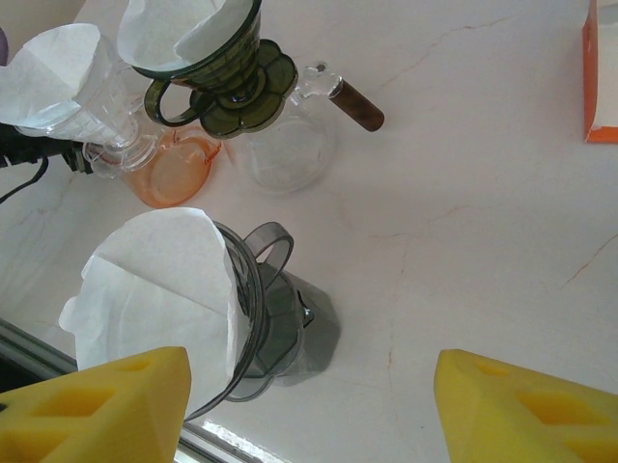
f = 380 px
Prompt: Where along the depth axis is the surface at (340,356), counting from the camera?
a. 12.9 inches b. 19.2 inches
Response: a

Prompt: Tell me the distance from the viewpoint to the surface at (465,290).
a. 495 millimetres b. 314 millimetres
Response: b

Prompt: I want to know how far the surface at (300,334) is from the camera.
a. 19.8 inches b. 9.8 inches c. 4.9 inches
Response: b

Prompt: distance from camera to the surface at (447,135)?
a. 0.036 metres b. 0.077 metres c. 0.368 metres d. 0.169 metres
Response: c

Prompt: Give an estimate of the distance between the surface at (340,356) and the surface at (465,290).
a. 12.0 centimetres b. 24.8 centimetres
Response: a

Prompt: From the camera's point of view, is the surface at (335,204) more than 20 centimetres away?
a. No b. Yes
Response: b

